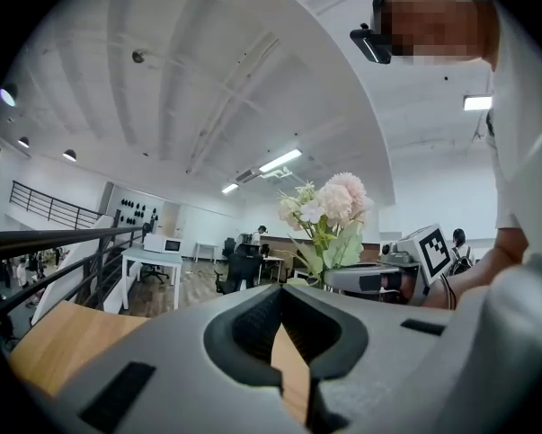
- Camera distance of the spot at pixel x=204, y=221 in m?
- 5.15 meters.
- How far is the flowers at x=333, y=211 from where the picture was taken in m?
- 0.15 meters.
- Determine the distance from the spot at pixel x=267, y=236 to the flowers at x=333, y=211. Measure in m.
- 4.53 meters.
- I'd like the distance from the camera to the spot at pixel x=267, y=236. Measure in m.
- 4.61 meters.
